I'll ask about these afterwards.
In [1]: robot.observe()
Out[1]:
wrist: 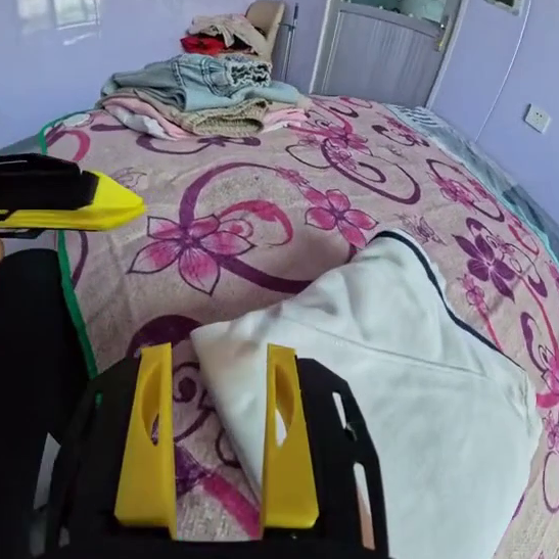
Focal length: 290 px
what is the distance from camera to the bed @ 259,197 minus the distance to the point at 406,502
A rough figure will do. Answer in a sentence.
Compared with the point at 406,502, the bed @ 259,197 is farther from the lens by 21 cm.
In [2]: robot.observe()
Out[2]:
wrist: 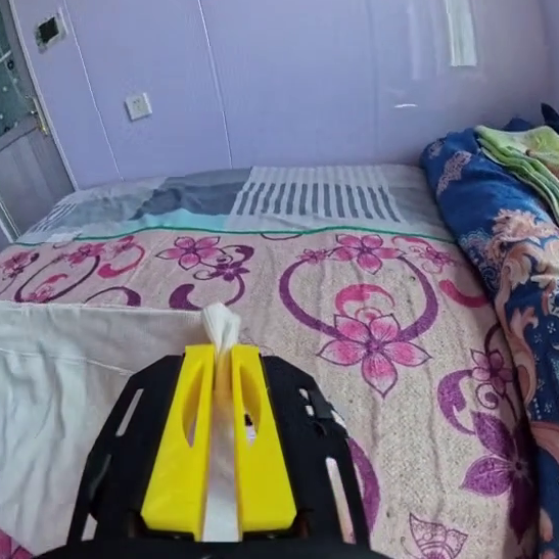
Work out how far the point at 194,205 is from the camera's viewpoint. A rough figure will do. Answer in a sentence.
Looking through the camera, the point at 194,205 is about 77 cm away.
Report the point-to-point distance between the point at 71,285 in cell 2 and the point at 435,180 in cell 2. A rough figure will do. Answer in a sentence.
In the real scene, the point at 71,285 in cell 2 and the point at 435,180 in cell 2 are separated by 90 cm, point to point.
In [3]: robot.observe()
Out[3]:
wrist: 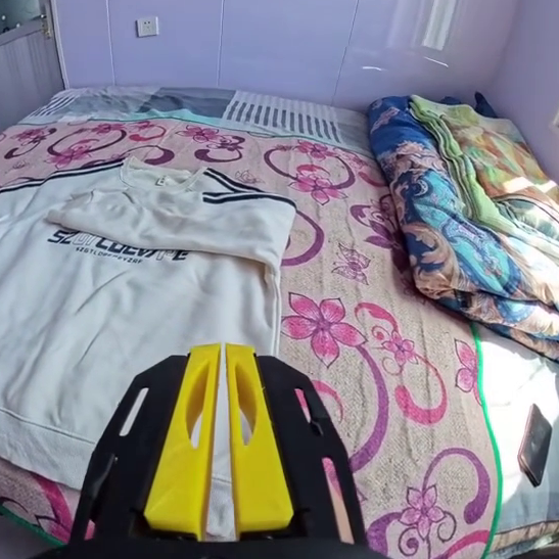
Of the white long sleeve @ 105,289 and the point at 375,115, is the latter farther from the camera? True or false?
true
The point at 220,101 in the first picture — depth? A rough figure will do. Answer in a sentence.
Seen from the camera, the point at 220,101 in the first picture lies at a depth of 44 cm.
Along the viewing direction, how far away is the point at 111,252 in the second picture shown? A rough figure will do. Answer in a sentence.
The photo places the point at 111,252 in the second picture shown at a depth of 59 cm.
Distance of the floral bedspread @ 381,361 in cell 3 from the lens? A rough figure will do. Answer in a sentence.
The scene depth at the floral bedspread @ 381,361 in cell 3 is 39 cm.
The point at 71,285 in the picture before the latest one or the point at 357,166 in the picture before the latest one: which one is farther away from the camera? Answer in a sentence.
Of the point at 71,285 in the picture before the latest one and the point at 357,166 in the picture before the latest one, the one with the larger depth is the point at 357,166 in the picture before the latest one.
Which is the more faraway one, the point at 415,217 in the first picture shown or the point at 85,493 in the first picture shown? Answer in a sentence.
Of the point at 415,217 in the first picture shown and the point at 85,493 in the first picture shown, the more remote from the camera is the point at 415,217 in the first picture shown.
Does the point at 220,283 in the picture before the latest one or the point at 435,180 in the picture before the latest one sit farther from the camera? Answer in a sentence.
Comparing the point at 220,283 in the picture before the latest one with the point at 435,180 in the picture before the latest one, the object at greater depth is the point at 435,180 in the picture before the latest one.
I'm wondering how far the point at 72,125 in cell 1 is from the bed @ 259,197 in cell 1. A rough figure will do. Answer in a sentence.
The vector from the bed @ 259,197 in cell 1 to the point at 72,125 in cell 1 has a length of 44 cm.
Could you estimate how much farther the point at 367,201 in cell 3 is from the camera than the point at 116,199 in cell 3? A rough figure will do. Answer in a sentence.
The additional distance from the camera to the point at 367,201 in cell 3, beyond the point at 116,199 in cell 3, is 20 cm.
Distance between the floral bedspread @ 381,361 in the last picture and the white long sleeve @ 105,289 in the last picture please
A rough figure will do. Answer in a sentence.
A string stretched from the floral bedspread @ 381,361 in the last picture to the white long sleeve @ 105,289 in the last picture would measure 40 cm.
